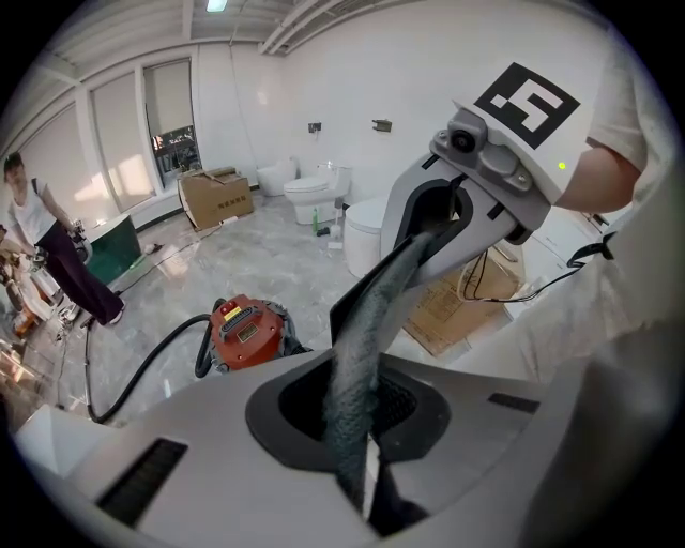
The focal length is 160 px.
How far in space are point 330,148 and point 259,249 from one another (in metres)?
1.646

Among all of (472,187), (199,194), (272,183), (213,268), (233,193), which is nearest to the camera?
(472,187)

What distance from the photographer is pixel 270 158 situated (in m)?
2.538

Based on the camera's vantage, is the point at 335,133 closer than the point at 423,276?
No

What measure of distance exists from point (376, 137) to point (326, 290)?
160.8 centimetres

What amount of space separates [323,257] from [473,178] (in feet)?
4.391

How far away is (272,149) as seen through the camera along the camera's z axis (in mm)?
2442

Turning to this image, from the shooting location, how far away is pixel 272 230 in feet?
5.432

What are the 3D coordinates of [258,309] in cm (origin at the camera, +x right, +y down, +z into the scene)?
(-25.7, 12.1, 46.4)

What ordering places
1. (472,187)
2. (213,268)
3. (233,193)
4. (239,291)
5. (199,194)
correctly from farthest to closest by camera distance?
(233,193)
(199,194)
(213,268)
(239,291)
(472,187)

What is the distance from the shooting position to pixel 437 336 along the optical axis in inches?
29.01

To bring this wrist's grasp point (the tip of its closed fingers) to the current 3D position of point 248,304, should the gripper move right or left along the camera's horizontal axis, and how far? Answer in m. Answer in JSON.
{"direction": "left", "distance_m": 0.325}

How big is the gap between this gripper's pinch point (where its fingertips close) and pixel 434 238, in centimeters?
10.0

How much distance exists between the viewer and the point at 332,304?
1050mm

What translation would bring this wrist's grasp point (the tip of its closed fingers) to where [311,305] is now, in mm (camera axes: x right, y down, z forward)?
(-196, 172, 920)

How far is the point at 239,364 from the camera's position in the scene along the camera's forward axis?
1.215ft

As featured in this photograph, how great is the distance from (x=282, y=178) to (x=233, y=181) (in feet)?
3.000

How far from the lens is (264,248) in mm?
1418

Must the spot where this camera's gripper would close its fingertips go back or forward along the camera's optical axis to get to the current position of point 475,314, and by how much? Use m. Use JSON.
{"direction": "forward", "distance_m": 0.426}

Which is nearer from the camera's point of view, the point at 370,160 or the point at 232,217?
the point at 370,160

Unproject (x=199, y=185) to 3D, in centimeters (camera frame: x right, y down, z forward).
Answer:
(-157.6, -95.6, 133.1)

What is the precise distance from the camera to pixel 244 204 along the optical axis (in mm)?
1837

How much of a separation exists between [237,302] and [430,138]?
5.737 ft

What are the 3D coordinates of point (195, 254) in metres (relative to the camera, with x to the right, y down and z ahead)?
(-1.459, -0.170, 1.293)

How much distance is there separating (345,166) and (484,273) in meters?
1.709

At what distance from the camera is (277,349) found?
0.444 m

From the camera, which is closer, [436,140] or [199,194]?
[436,140]
